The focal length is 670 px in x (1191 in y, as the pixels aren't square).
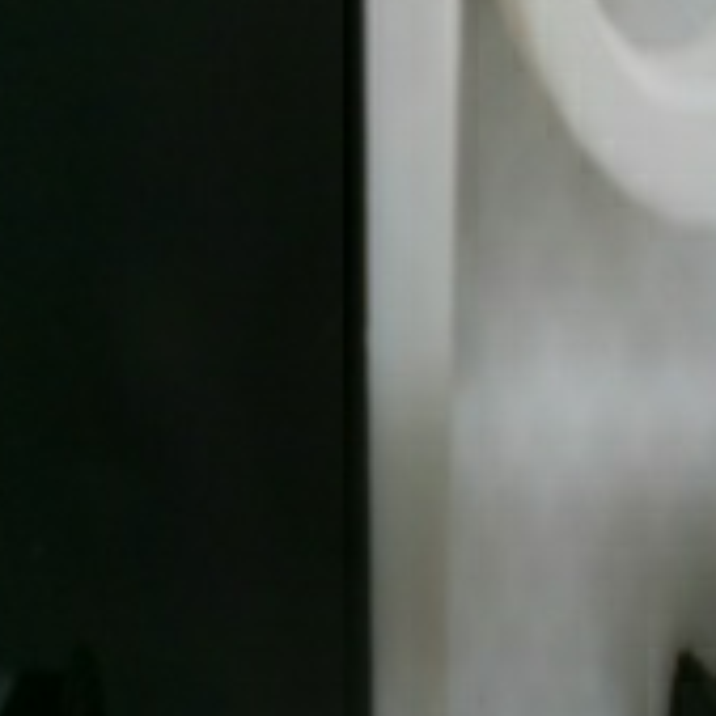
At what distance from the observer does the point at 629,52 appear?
0.246 feet

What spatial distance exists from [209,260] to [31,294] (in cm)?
2.5

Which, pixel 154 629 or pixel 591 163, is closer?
pixel 591 163

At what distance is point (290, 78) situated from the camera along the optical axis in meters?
0.081

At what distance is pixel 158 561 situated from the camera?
9.5cm

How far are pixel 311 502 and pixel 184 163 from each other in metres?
0.030

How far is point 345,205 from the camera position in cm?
7.8

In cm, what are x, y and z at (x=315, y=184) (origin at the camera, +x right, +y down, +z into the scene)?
(-0.5, -1.2, 8.2)

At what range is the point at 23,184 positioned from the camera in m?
0.087

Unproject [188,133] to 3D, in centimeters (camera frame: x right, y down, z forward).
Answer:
(-2.1, -1.6, 8.3)

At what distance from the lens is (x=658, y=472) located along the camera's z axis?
8.2 cm

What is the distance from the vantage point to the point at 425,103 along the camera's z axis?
7.5 centimetres

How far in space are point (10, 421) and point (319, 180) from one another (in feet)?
0.161

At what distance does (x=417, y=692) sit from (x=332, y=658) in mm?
12

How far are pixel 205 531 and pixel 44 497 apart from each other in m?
0.024

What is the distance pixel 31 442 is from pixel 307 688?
4.3 centimetres

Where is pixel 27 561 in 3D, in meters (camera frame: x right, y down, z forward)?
(-0.048, 0.017, 0.097)

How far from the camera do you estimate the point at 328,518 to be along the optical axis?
0.296 ft

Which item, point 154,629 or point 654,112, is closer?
point 654,112

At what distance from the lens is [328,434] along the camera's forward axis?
0.288 ft
